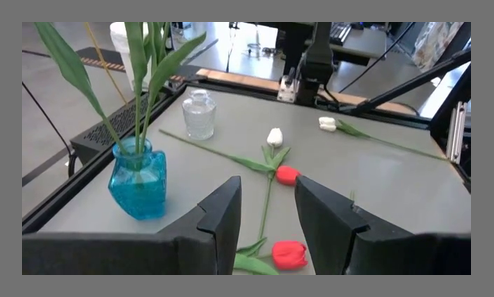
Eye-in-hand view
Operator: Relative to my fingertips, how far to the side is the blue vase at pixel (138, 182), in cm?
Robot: About 15.1cm left, I think.
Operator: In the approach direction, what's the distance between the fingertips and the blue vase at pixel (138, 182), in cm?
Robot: 16.0cm from the fingertips.
